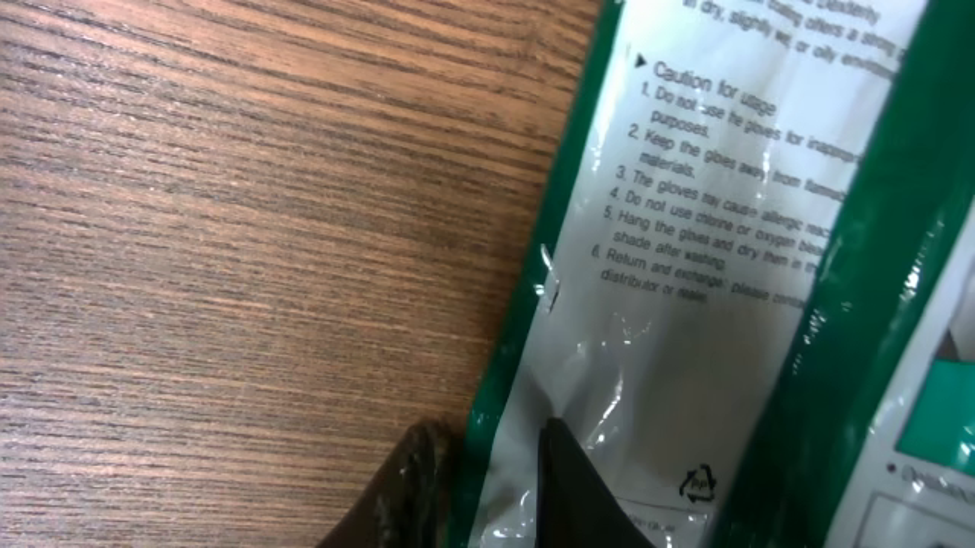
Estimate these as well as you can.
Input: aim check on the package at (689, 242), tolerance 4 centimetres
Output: Nope
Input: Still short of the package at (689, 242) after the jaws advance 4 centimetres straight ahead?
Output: Nope
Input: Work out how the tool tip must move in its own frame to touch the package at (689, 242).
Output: Right 4.0 centimetres, up 3.6 centimetres, forward 1.9 centimetres
